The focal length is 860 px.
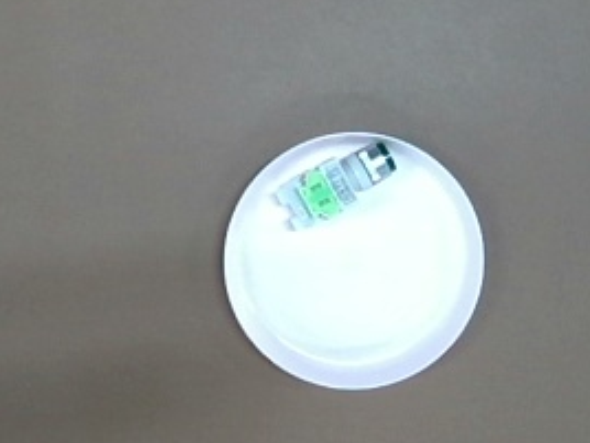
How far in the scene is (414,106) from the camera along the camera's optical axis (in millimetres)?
623

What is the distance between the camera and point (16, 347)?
624mm

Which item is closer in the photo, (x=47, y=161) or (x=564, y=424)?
(x=47, y=161)

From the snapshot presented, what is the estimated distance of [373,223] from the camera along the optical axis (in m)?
0.627

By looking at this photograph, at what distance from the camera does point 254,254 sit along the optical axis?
2.045 feet

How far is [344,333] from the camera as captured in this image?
0.633 meters

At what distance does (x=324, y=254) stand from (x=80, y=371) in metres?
0.202

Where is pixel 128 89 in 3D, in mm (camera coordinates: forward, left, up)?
(611, 121, 96)

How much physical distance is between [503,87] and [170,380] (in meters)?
0.323

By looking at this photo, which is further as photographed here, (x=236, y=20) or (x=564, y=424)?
(x=564, y=424)

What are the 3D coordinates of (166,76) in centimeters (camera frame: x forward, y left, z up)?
(61.1, 9.4, 10.6)

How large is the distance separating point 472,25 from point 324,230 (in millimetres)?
180

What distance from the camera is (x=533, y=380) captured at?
0.647m

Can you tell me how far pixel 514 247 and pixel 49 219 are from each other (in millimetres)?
340

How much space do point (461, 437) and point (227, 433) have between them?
0.173 metres

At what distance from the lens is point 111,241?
0.621 m

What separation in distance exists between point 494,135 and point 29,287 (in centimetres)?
35.8

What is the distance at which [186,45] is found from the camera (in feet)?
2.001

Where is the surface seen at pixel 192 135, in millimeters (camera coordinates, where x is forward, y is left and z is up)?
(617, 75, 63)

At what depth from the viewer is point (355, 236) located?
2.058ft
